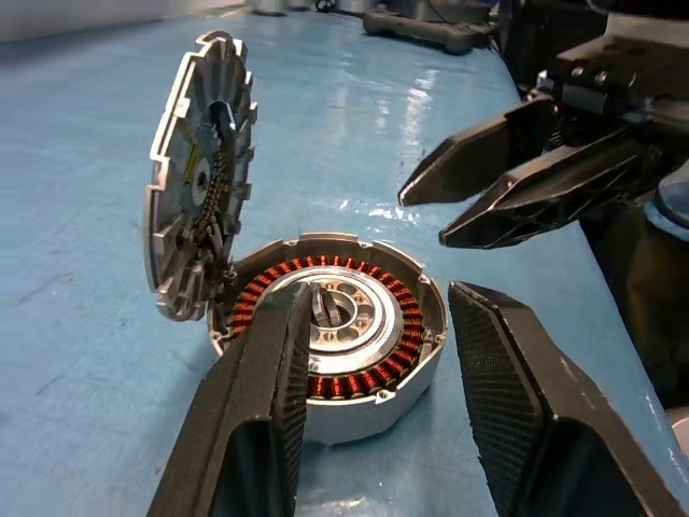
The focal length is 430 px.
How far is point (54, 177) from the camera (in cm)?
28.8
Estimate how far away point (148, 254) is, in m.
0.103
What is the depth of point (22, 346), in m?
0.176
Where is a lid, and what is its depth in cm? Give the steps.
Pixel: (201, 151)
Opposite edges: (179, 320), (219, 32)
Apparent size = sqrt((219 - 179)^2 + (320 - 32)^2) = 291 px
Real size ≈ 8.5 cm
Distance from the camera = focal length * real size / apparent size = 430 * 8.5 / 291 = 12.6 cm
